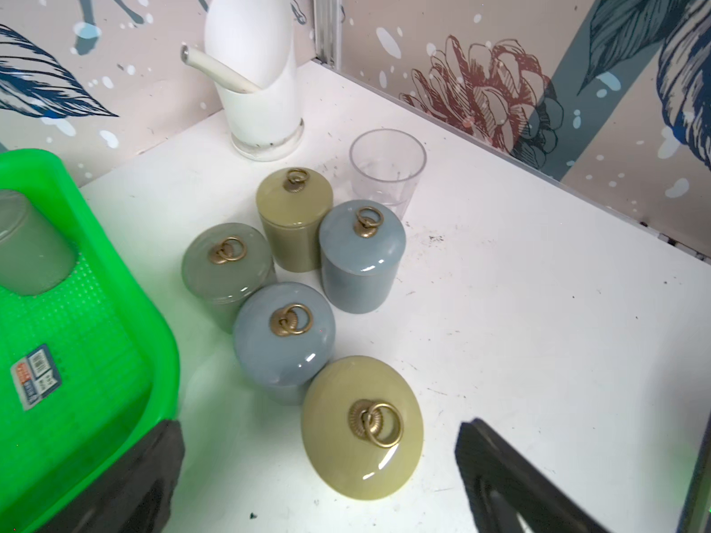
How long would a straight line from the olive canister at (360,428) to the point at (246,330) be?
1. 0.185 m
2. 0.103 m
2. 0.103 m
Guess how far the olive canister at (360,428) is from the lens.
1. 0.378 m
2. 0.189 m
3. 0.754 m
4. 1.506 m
2. 0.189 m
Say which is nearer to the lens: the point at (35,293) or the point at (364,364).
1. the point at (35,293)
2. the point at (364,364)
2. the point at (364,364)
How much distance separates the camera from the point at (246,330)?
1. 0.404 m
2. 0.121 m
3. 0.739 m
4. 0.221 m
4. 0.221 m
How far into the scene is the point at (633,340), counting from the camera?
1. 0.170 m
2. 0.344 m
2. 0.344 m
